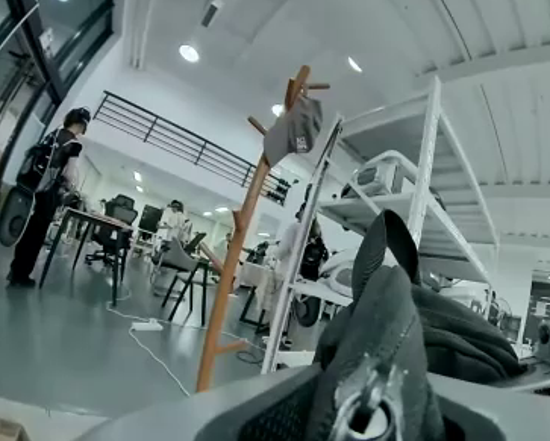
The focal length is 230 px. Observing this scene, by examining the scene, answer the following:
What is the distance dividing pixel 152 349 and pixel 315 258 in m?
1.528

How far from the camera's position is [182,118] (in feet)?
19.547

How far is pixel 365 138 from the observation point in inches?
45.28

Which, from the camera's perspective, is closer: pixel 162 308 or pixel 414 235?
pixel 414 235

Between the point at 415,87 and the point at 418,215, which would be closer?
the point at 418,215

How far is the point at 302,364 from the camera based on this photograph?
0.927 meters

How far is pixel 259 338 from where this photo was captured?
225.5 centimetres

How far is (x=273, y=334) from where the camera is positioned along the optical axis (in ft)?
3.286

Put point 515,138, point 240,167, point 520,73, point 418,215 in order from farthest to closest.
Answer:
point 240,167
point 515,138
point 520,73
point 418,215

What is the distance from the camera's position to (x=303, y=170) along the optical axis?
737.2 cm

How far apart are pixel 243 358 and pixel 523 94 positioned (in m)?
3.231

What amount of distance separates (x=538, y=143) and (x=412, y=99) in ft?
6.681

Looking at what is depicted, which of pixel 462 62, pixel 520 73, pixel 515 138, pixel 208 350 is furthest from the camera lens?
pixel 515 138

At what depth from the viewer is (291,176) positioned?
24.251ft

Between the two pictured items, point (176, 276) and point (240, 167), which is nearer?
point (176, 276)

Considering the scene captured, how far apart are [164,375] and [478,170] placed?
11.991ft

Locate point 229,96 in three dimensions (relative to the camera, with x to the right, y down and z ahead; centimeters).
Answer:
(-137.2, -345.1, 631.5)

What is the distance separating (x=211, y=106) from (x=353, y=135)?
6.205 metres

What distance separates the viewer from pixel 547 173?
1.457 m

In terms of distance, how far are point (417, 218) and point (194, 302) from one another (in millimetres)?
3078

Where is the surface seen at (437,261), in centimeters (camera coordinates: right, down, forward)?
(116.3, 27.7, 136.0)

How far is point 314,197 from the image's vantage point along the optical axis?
3.719ft

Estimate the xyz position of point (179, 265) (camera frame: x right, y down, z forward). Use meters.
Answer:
(-0.964, 0.429, 2.287)
